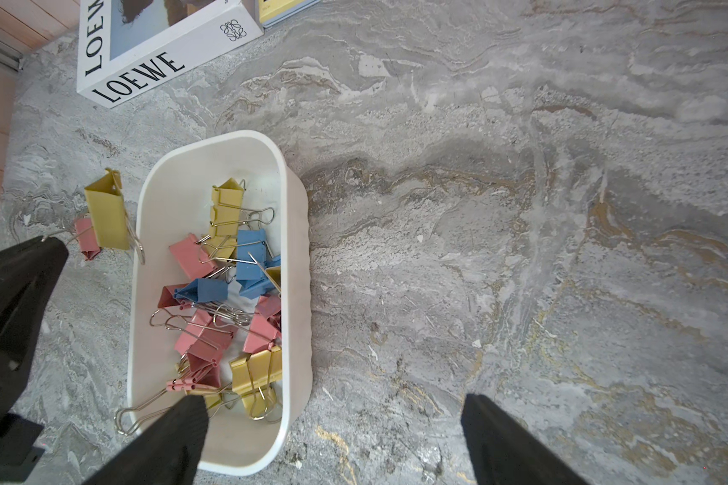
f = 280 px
In a left-to-right scan of the image, is the storage box at pixel [144, 40] met before or after the midpoint?
A: after
B: before
B
If the image were mirrored left to right before planning, on which side, left or right, would the pink clip at pixel [189, 253] appear?
A: left
B: right
B
To set a sponge in the opposite half of the image from the pink clip at pixel [189, 253], should the robot put it in the left or right half?
A: right
B: left
A
To come at the yellow clip at pixel [104, 196] from its side facing away from the gripper, should you approach it from its right or left, in the camera's view?
A: right
B: left
B
The yellow clip at pixel [104, 196] would end up on which side, left or right, if the picture were turned through 360°?
A: right
B: left
B
